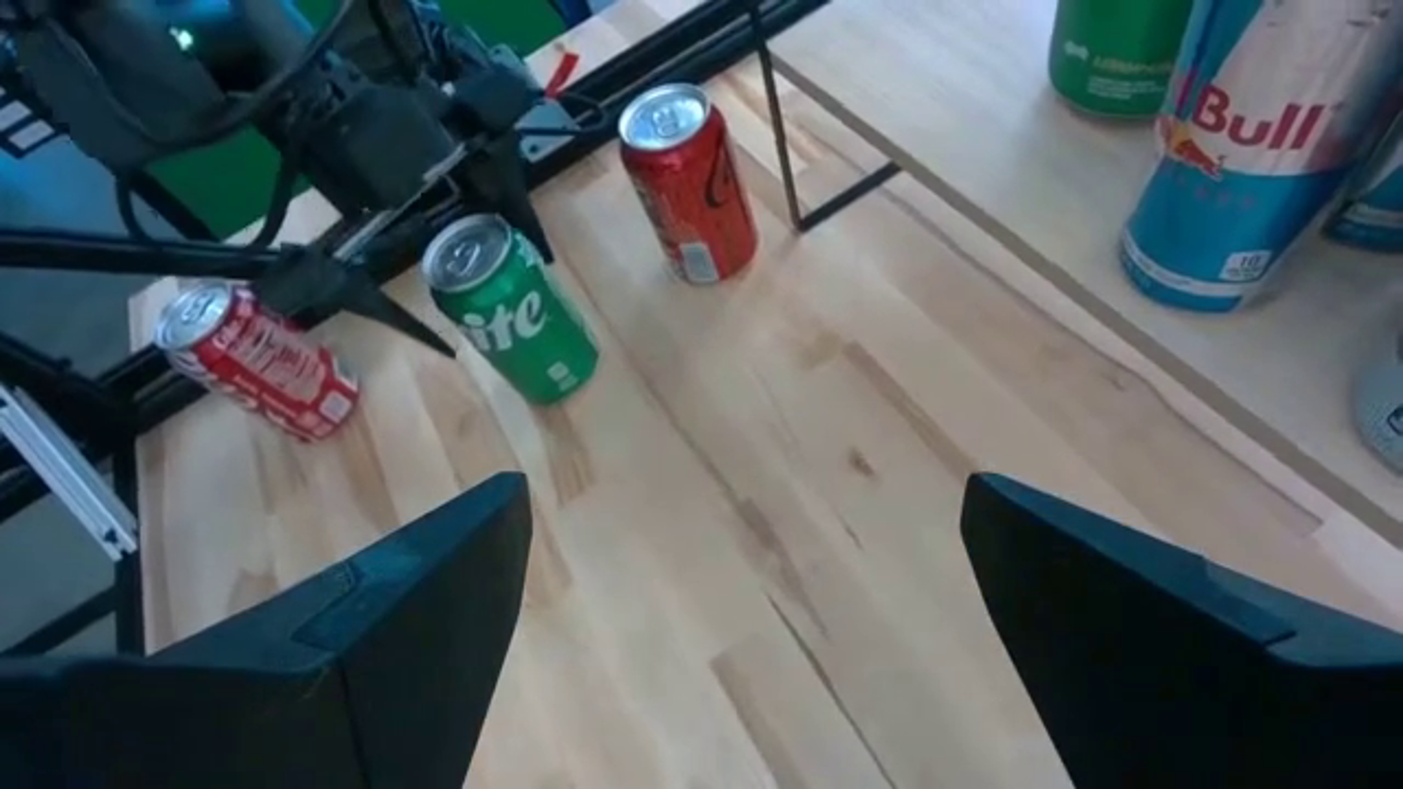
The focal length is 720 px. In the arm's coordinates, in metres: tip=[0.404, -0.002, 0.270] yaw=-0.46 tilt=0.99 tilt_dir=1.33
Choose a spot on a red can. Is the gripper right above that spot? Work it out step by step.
Red can: pixel (235, 347)
Going straight down, the gripper lands at: (913, 750)
Error right in the picture ≈ -0.357 m
Error up in the picture ≈ 0.217 m
Picture right, in the arm's axes = (cos(yaw), sin(yaw)) = (cos(-0.46), sin(-0.46)) = (0.896, -0.444)
Picture up, in the arm's axes = (-sin(yaw), cos(yaw)) = (0.444, 0.896)
Move = error right × picture right + error up × picture up = -0.357 × (0.896, -0.444) + 0.217 × (0.444, 0.896) = (-0.224, 0.353) m
Target = tip + move = (0.404, -0.002) + (-0.224, 0.353) = (0.180, 0.351) m
Distance to move = √((-0.224)² + 0.353²) = 0.418 m
Lined up (within 0.02 m)? 0.418 ≥ 0.02, so no
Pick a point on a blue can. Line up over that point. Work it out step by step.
Blue can: pixel (1366, 222)
Going straight down, the gripper lands at: (913, 750)
Error right in the picture ≈ 0.175 m
Error up in the picture ≈ 0.127 m
Picture right, in the arm's axes = (cos(yaw), sin(yaw)) = (cos(-0.46), sin(-0.46)) = (0.896, -0.444)
Picture up, in the arm's axes = (-sin(yaw), cos(yaw)) = (0.444, 0.896)
Move = error right × picture right + error up × picture up = 0.175 × (0.896, -0.444) + 0.127 × (0.444, 0.896) = (0.213, 0.036) m
Target = tip + move = (0.404, -0.002) + (0.213, 0.036) = (0.617, 0.034) m
Distance to move = √(0.213² + 0.036²) = 0.216 m
Already lined up (within 0.02 m)? 0.216 ≥ 0.02, so no
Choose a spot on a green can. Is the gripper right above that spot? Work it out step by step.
Green can: pixel (498, 296)
Going straight down, the gripper lands at: (913, 750)
Error right in the picture ≈ -0.182 m
Error up in the picture ≈ 0.221 m
Picture right, in the arm's axes = (cos(yaw), sin(yaw)) = (cos(-0.46), sin(-0.46)) = (0.896, -0.444)
Picture up, in the arm's axes = (-sin(yaw), cos(yaw)) = (0.444, 0.896)
Move = error right × picture right + error up × picture up = -0.182 × (0.896, -0.444) + 0.221 × (0.444, 0.896) = (-0.065, 0.279) m
Target = tip + move = (0.404, -0.002) + (-0.065, 0.279) = (0.339, 0.277) m
Distance to move = √((-0.065)² + 0.279²) = 0.286 m
Lined up (within 0.02 m)? 0.286 ≥ 0.02, so no
